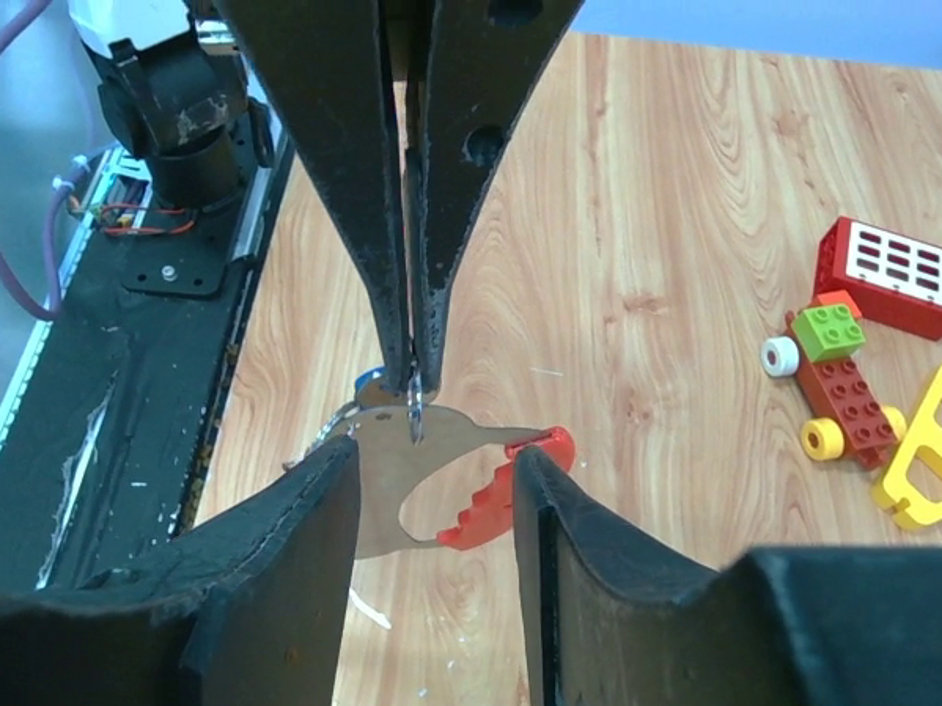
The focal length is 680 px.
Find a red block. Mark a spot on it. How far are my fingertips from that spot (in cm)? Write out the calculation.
Where the fingertips would meet: pixel (434, 455), depth: about 14.9 cm
Red block: pixel (901, 275), depth: about 49.1 cm
Forward = object depth - fingertip depth = 49.1 - 14.9 = 34.2 cm
Right of the fingertips: about 32.9 cm
Down from the fingertips: about -9.0 cm
Distance = sqrt(forward^2 + right^2 + down^2) = sqrt(34.2^2 + 32.9^2 + (-9.0)^2) = 48.3 cm
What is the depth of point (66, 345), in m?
0.454
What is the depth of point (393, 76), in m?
0.114
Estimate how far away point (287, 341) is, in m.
0.469
